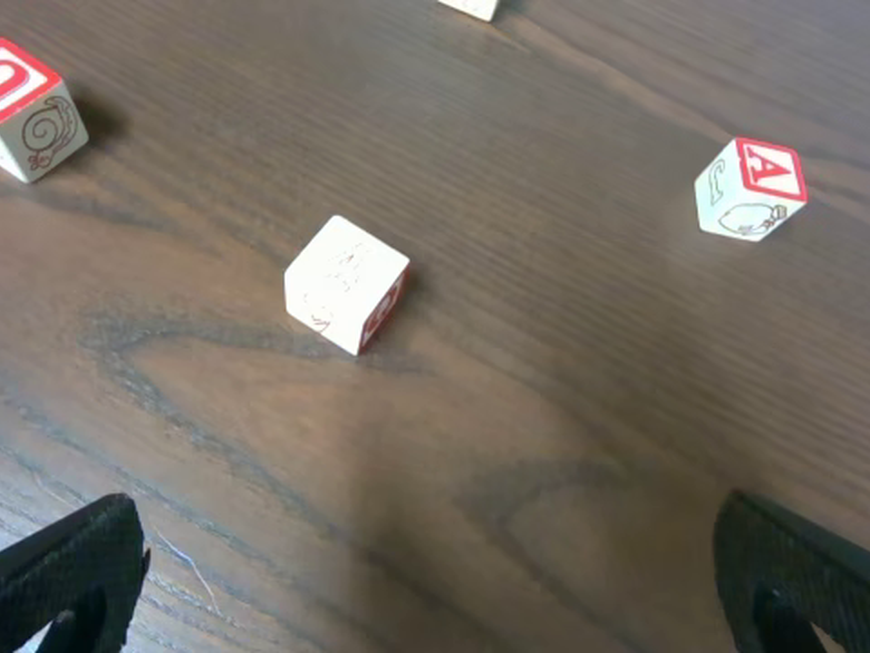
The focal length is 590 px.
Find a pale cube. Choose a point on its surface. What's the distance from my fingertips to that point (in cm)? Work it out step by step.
Where the fingertips would meet: at (417, 540), depth: about 9.5 cm
Pale cube: at (753, 187), depth: about 23.9 cm
Forward = object depth - fingertip depth = 23.9 - 9.5 = 14.4 cm
Right of the fingertips: about 13.7 cm
Down from the fingertips: about -9.1 cm
Total distance = sqrt(forward^2 + right^2 + down^2) = sqrt(14.4^2 + 13.7^2 + (-9.1)^2) = 21.9 cm
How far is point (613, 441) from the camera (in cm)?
21.1
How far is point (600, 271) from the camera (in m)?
0.242
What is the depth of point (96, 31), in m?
0.251
